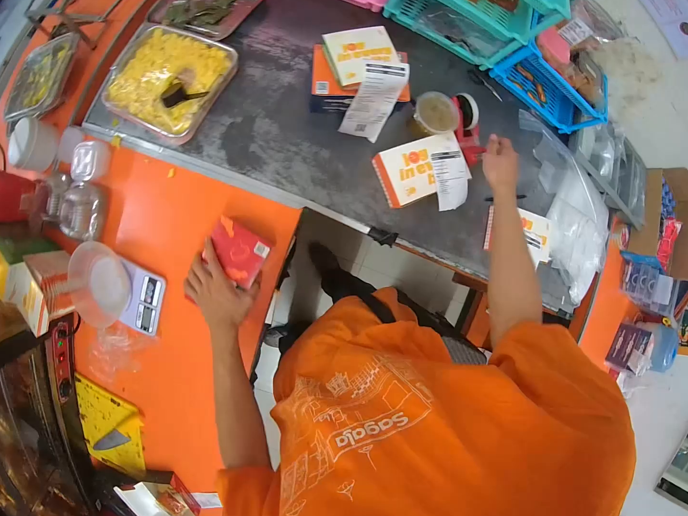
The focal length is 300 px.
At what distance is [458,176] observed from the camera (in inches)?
21.42

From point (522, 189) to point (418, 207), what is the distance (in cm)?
31.3

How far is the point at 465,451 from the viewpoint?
0.180 m

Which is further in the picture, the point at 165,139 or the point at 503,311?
the point at 165,139

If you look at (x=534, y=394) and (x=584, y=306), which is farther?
(x=584, y=306)

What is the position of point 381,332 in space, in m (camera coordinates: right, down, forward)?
(0.056, 0.113, 0.435)

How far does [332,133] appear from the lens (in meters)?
0.565

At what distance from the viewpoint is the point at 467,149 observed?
547 mm

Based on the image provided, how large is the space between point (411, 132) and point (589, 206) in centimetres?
57.8

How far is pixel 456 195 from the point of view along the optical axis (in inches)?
21.55

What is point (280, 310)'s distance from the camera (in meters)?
1.373

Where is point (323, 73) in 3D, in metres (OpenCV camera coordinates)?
(-0.043, -0.312, 0.428)

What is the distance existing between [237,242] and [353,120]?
0.298 meters

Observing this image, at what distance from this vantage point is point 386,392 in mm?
296

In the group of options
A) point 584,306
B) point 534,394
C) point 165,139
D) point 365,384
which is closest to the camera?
point 534,394

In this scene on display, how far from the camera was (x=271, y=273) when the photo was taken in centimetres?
56.1

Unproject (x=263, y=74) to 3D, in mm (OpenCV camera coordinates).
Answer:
(-183, -393, 530)

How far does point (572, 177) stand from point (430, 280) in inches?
34.31

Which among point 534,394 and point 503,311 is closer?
point 534,394

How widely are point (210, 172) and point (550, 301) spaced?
938 mm

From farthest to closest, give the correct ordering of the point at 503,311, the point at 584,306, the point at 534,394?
1. the point at 584,306
2. the point at 503,311
3. the point at 534,394

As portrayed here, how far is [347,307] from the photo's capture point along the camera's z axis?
575mm

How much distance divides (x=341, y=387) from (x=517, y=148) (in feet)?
2.340
